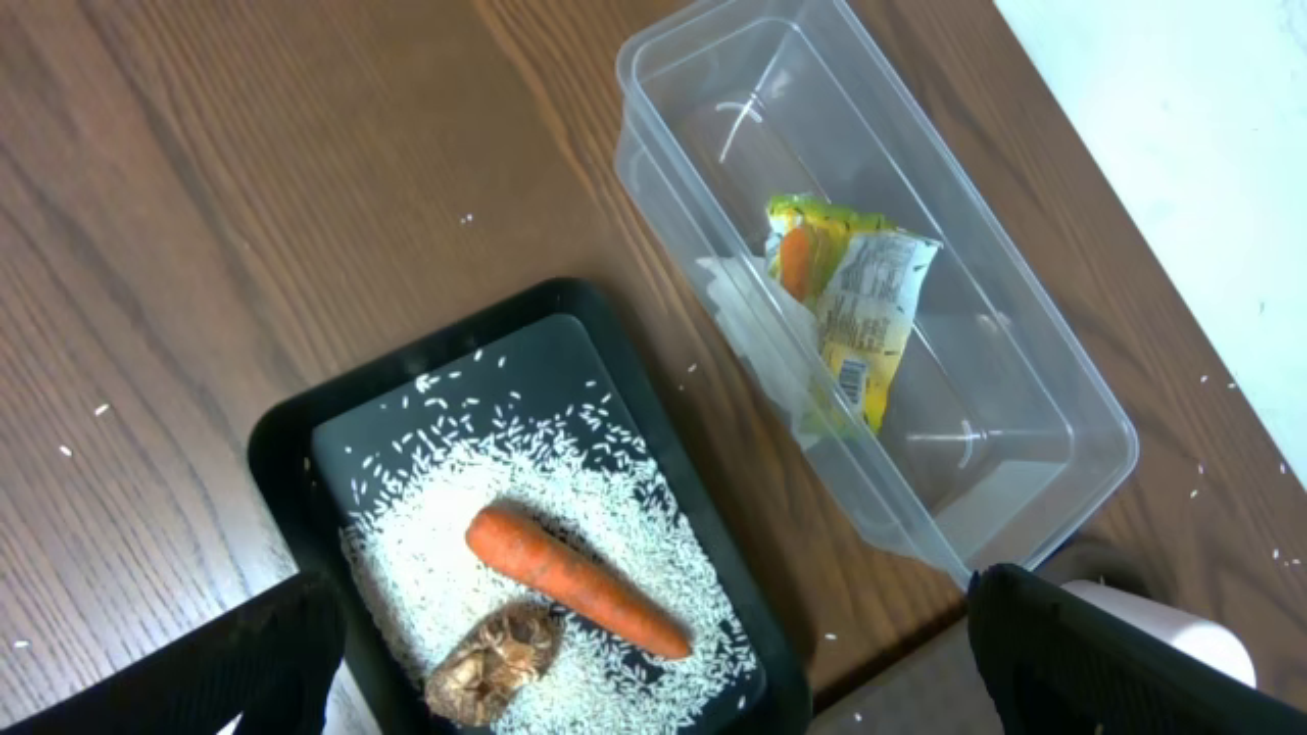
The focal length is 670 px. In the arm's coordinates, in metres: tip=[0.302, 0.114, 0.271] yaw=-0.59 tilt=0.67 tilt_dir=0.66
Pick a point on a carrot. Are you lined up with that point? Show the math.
Carrot: pixel (511, 542)
Where the gripper would land, going straight down: (530, 513)
Error right in the image ≈ -0.011 m
Error up in the image ≈ -0.013 m
Image right, in the arm's axes = (cos(yaw), sin(yaw)) = (cos(-0.59), sin(-0.59)) = (0.831, -0.556)
Image up, in the arm's axes = (-sin(yaw), cos(yaw)) = (0.556, 0.831)
Move = error right · image right + error up · image up = -0.011 · (0.831, -0.556) + (-0.013) · (0.556, 0.831) = (-0.016, -0.005) m
Target = tip + move = (0.302, 0.114) + (-0.016, -0.005) = (0.286, 0.109) m
Distance to move = √((-0.016)² + (-0.005)²) = 0.017 m
Lined up (within 0.02 m)? 0.017 < 0.02, so yes
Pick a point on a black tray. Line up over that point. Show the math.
Black tray: pixel (307, 509)
Where the gripper would land, going straight down: (530, 513)
Error right in the image ≈ -0.112 m
Error up in the image ≈ 0.002 m
Image right, in the arm's axes = (cos(yaw), sin(yaw)) = (cos(-0.59), sin(-0.59)) = (0.831, -0.556)
Image up, in the arm's axes = (-sin(yaw), cos(yaw)) = (0.556, 0.831)
Move = error right · image right + error up · image up = -0.112 · (0.831, -0.556) + 0.002 · (0.556, 0.831) = (-0.092, 0.064) m
Target = tip + move = (0.302, 0.114) + (-0.092, 0.064) = (0.210, 0.178) m
Distance to move = √((-0.092)² + 0.064²) = 0.112 m
Lined up already (within 0.02 m)? 0.112 ≥ 0.02, so no
